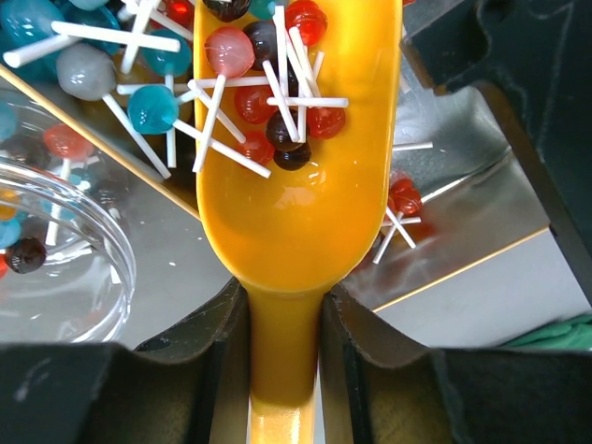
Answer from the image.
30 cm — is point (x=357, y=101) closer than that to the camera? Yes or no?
Yes

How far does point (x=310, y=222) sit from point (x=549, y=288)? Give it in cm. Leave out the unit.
34.9

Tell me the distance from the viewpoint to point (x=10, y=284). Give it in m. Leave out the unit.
0.169

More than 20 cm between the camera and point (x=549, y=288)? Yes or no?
Yes

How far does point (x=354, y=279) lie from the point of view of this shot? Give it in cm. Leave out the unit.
21.4

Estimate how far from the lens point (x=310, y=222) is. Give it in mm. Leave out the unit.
131

